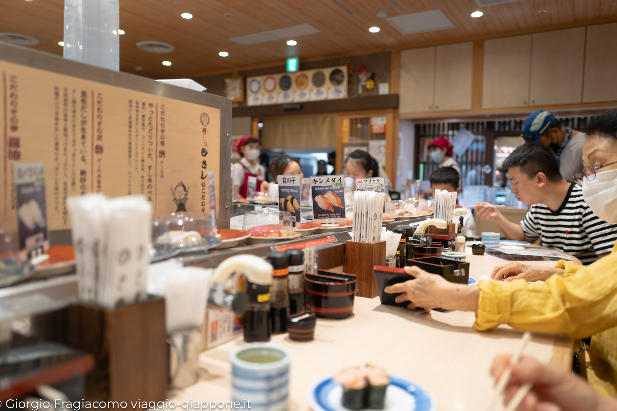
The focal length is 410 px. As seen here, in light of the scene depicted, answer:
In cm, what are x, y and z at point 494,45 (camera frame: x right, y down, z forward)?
(250, -216, 550)

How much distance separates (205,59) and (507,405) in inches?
288

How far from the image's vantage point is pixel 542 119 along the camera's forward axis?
12.3 ft

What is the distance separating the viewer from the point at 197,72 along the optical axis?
8.01m

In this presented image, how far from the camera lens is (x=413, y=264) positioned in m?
1.45

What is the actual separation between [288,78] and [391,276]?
20.5 ft

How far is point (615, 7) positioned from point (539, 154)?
128 inches

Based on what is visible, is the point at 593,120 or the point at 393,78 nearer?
the point at 593,120

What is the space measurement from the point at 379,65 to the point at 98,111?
5.76 metres

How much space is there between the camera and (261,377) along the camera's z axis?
692mm

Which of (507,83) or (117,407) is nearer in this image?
(117,407)

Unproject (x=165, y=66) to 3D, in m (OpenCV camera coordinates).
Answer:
(-2.66, -2.58, 7.57)

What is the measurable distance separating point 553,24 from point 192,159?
5.49 m

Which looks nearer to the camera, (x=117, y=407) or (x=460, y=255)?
(x=117, y=407)

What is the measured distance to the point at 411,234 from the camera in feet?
6.16

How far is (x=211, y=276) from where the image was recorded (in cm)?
87

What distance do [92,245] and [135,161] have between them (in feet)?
1.93

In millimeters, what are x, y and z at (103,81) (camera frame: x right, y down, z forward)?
(-571, -345, 1136)

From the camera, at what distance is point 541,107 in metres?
5.29

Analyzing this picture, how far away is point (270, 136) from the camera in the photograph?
24.9 ft

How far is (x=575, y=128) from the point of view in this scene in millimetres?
5751

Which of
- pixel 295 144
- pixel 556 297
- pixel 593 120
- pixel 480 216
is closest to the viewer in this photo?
pixel 556 297

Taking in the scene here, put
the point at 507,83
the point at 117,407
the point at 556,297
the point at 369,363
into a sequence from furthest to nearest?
the point at 507,83 > the point at 556,297 > the point at 369,363 > the point at 117,407
